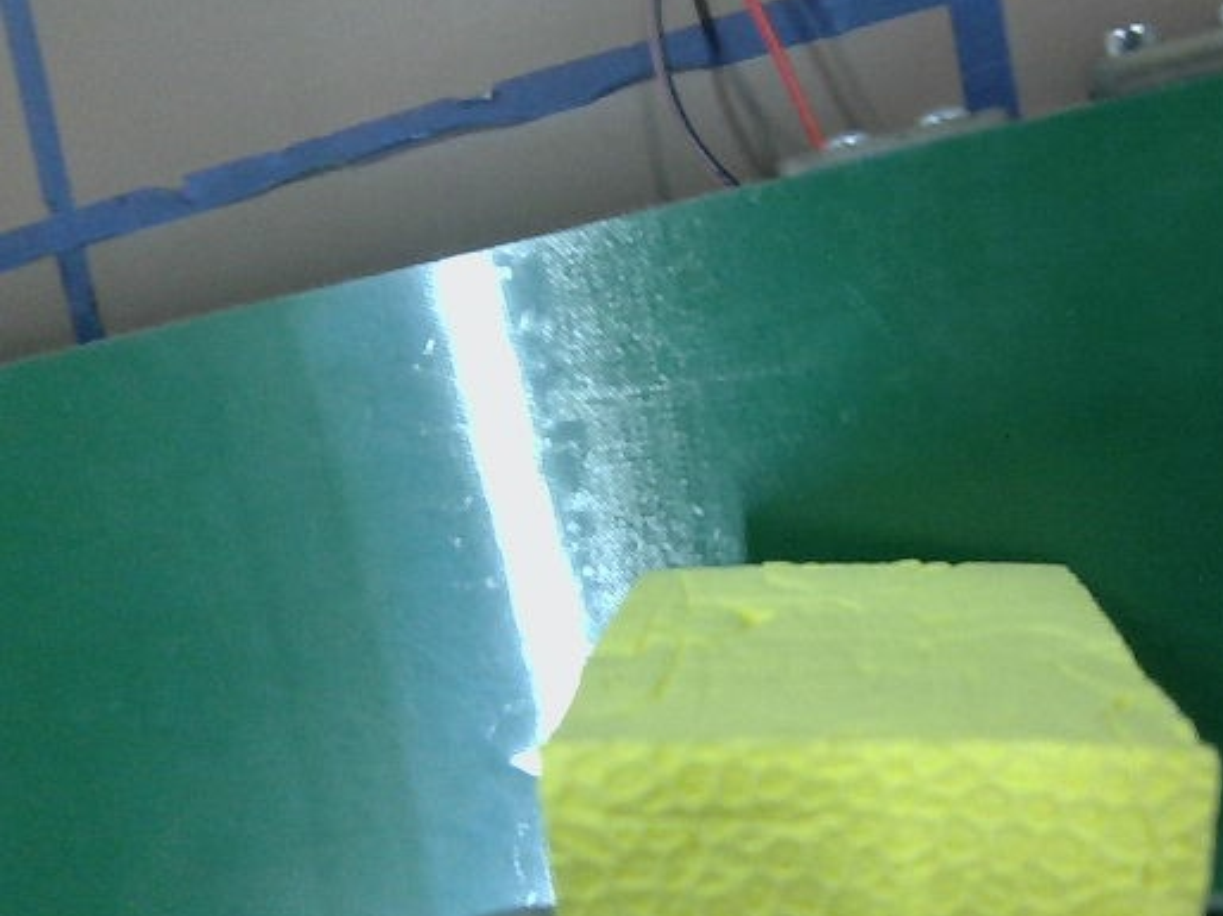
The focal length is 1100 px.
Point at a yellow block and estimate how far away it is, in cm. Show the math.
Location: (838, 783)
Endpoints: (543, 786), (1217, 786)
Size in pixels = 1217 − 543 = 674 px
Actual size ≈ 6.5 cm
Distance from the camera = focal length × actual size ÷ size in pixels = 1100 × 6.5 ÷ 674 = 10.6 cm
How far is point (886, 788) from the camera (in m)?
0.106
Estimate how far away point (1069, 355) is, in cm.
15.0
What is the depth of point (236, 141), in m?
0.266
